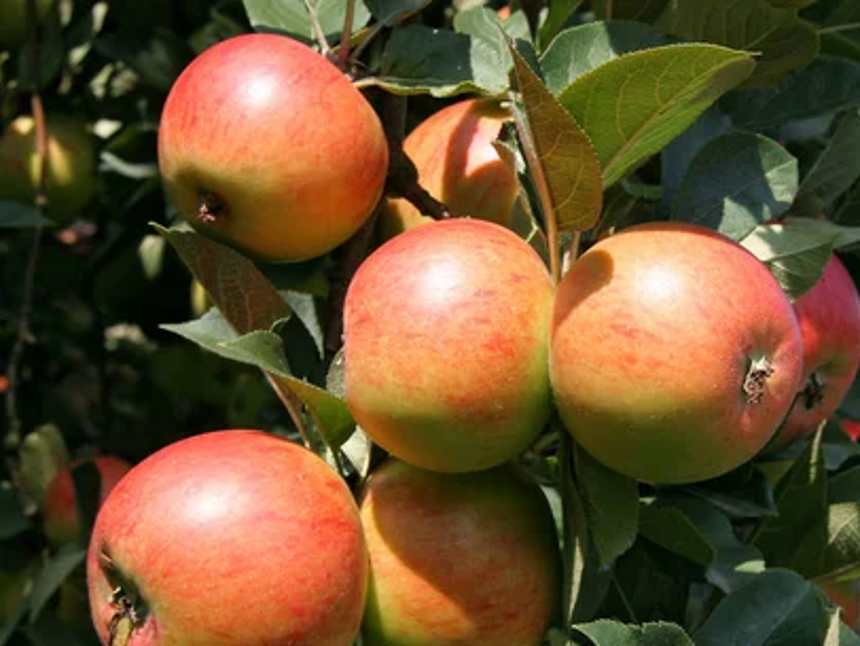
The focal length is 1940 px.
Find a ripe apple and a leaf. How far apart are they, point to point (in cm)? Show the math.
Ripe apple: pixel (229, 575), depth ≈ 53.1 cm
Leaf: pixel (649, 100), depth ≈ 53.6 cm
Difference in the image plane ≈ 17.4 cm
Depth difference = 53.6 − 53.1 = 0.5 cm
Distance = √(difference in the image plane² + depth difference²) = √(17.4² + 0.5²) = 17.4 cm
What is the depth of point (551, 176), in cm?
53.9
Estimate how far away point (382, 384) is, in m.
0.53
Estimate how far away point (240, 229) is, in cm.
59.7
